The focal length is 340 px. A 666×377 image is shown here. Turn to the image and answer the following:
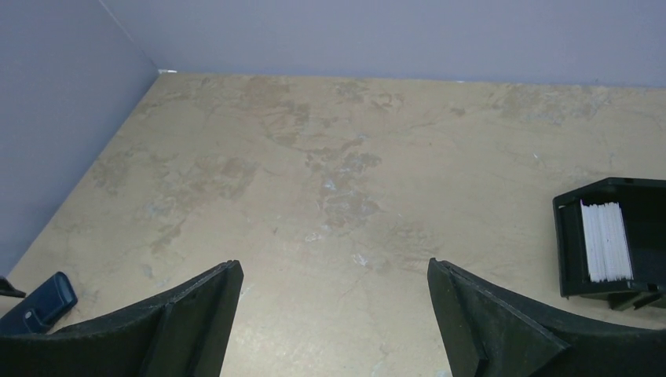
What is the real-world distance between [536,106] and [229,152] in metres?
0.515

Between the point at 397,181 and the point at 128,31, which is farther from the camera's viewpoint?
the point at 128,31

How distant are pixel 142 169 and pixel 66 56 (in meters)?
0.271

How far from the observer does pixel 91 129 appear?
72.0 cm

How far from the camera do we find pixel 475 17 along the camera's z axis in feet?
1.586

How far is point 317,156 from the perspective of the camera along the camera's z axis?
56.8cm

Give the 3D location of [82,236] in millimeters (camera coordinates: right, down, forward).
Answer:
(-461, 78, 606)

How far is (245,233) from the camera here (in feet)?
1.724

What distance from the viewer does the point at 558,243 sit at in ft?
1.252

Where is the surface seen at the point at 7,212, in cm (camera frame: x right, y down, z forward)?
(-59.8, 3.4, 60.7)

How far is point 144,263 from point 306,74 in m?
0.453

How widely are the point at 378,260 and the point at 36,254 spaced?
0.622 metres

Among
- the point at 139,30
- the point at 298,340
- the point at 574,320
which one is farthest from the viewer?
the point at 139,30

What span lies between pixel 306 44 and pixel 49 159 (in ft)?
1.794

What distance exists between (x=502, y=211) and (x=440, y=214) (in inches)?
3.11

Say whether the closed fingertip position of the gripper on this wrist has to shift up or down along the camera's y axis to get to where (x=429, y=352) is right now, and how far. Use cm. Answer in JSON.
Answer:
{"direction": "down", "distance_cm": 15.4}

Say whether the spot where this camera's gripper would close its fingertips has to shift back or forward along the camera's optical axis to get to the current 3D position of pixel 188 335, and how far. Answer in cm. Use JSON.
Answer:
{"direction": "back", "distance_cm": 5.3}

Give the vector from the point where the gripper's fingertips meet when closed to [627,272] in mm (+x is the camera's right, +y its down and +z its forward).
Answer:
(279, 49, 175)

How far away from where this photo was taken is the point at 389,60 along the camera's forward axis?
593 mm

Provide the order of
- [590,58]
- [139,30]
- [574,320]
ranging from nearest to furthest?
1. [574,320]
2. [590,58]
3. [139,30]

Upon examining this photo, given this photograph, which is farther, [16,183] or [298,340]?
[16,183]

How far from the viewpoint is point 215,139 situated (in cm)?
65.2

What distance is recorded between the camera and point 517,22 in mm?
469

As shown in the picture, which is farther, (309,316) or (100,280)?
(100,280)

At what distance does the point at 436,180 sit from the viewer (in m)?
0.493

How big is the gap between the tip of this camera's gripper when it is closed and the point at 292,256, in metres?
0.350

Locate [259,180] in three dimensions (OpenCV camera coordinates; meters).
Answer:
(-0.134, -0.022, 0.573)
